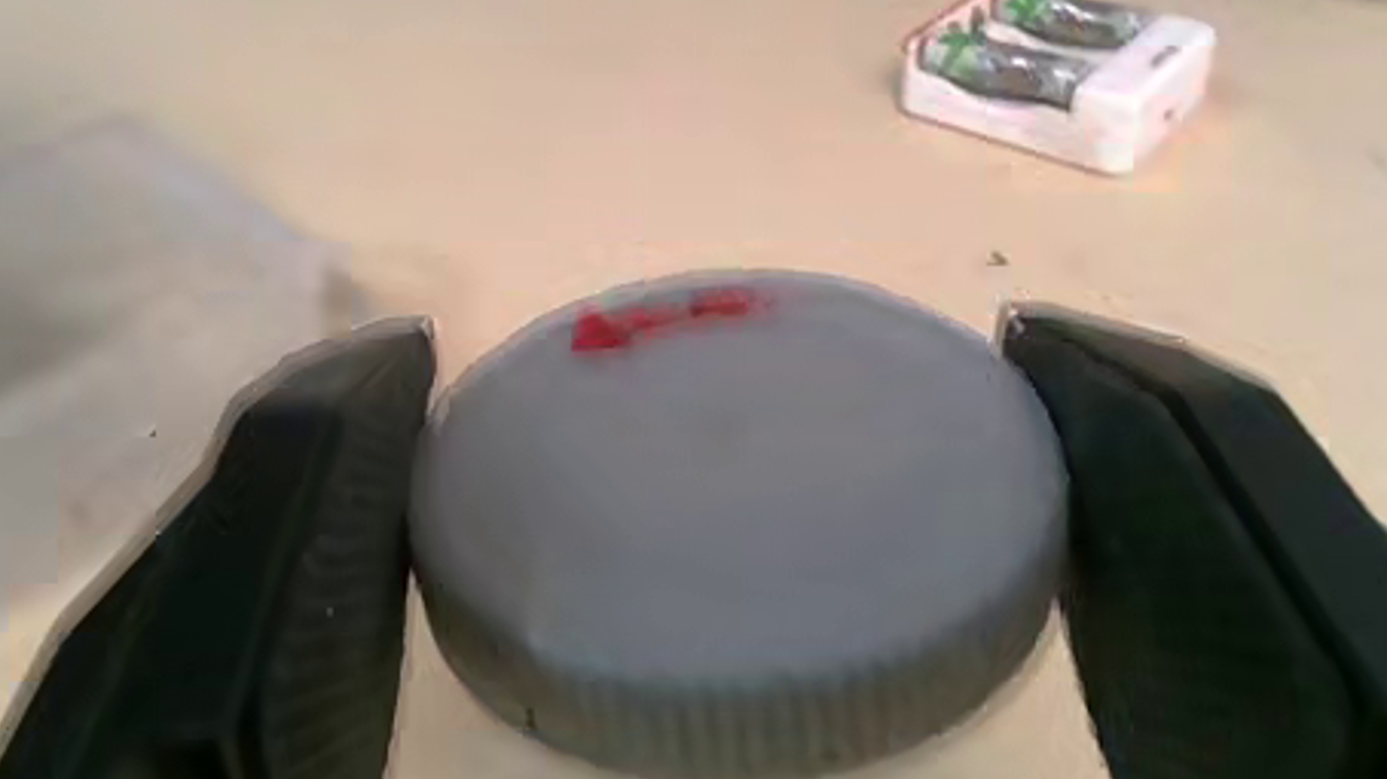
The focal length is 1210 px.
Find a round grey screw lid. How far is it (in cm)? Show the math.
Location: (737, 508)
Edge pixels: (410, 528), (1064, 528)
Size in the image = 1064 - 410 = 654 px
Actual size ≈ 4.5 cm
Distance from the camera = focal length · actual size / size in the image = 1210 · 4.5 / 654 = 8.3 cm
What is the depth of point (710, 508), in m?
0.08
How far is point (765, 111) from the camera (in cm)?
37.9
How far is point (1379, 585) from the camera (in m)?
0.06
